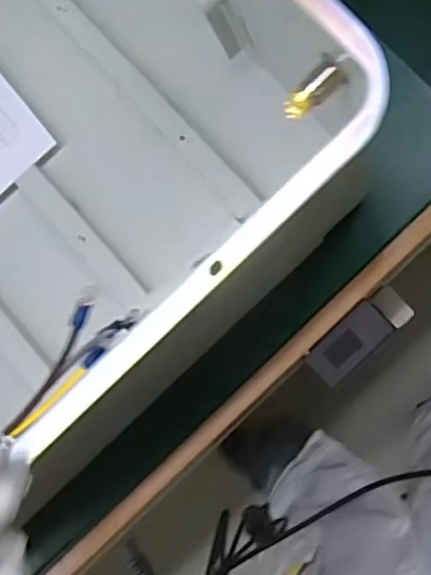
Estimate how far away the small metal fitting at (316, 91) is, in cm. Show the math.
Edge pixels: (345, 55), (289, 120)
Actual span: about 4.9 cm
Apparent span = sqrt((345 - 289)^2 + (120 - 55)^2) = 86 px
Focal length: about 590 px
Depth = focal length * actual span / apparent span = 590 * 4.9 / 86 = 33.6 cm
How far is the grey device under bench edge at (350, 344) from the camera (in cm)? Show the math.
Edge pixels: (317, 375), (381, 313)
Actual span: about 8.2 cm
Apparent span = sqrt((381 - 317)^2 + (375 - 313)^2) = 89 px
Depth = focal length * actual span / apparent span = 590 * 8.2 / 89 = 54.4 cm
